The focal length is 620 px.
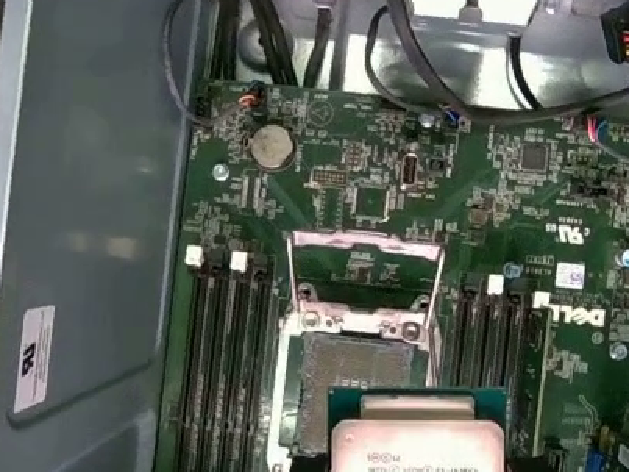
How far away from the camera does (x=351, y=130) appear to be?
29.2 cm

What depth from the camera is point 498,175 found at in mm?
284

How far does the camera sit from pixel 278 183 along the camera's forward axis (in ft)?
0.97

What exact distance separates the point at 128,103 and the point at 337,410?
5.80 inches

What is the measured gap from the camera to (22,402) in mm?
190

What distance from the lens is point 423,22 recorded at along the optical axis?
0.21 metres

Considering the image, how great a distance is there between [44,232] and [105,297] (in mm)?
53

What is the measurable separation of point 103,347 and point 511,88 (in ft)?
0.71

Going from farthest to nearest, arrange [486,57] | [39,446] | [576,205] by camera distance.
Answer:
[486,57], [576,205], [39,446]

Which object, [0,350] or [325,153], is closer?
[0,350]

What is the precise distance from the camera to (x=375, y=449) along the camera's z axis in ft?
0.48

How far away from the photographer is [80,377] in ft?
0.73

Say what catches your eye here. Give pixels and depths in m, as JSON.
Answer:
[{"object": "white sticker", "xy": [35, 358], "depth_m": 0.194}, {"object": "cover", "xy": [361, 238], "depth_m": 0.234}, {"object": "socket", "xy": [342, 360], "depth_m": 0.287}, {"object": "case wall", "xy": [110, 164], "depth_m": 0.227}]

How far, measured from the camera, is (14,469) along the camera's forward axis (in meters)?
0.19

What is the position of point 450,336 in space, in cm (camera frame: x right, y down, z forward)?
(6.4, 4.7, 28.5)

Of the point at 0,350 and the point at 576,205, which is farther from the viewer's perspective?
the point at 576,205

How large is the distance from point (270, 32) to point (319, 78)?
0.03 meters

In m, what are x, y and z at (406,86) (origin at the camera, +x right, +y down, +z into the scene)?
(0.046, -0.073, 0.301)
